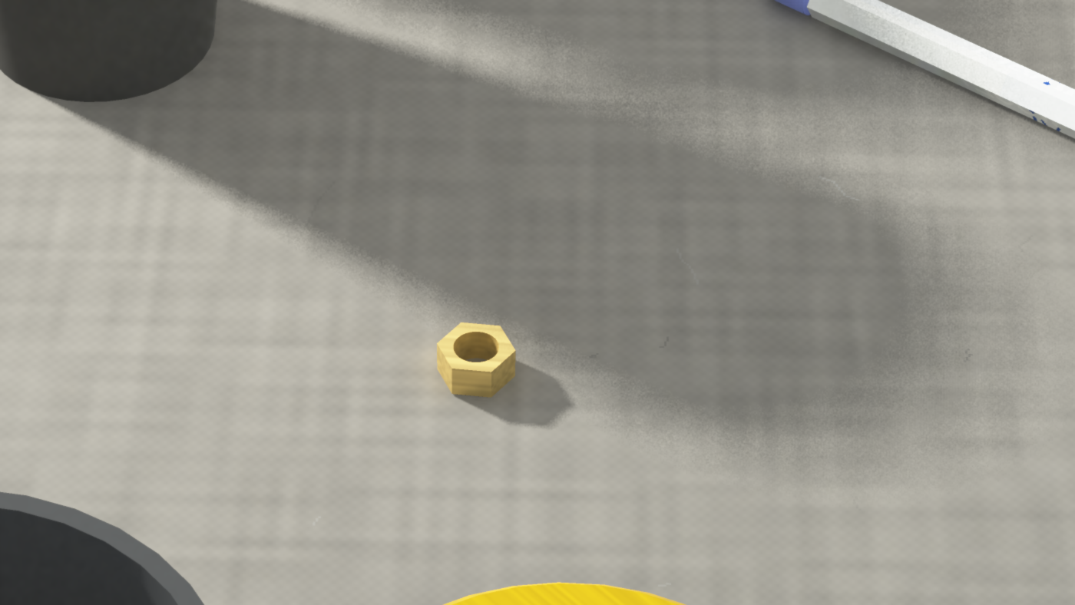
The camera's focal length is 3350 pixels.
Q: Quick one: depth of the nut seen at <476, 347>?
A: The depth is 63.0 cm.
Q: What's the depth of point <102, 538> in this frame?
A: Point <102, 538> sits about 44.4 cm away.
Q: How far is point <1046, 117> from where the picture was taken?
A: That's 68.1 cm.
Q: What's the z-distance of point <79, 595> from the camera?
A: Its depth is about 45.2 cm.
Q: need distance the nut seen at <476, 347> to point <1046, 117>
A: ~13.4 cm
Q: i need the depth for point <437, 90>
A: Roughly 69.3 cm.
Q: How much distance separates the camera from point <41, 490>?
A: Maybe 60.4 cm.
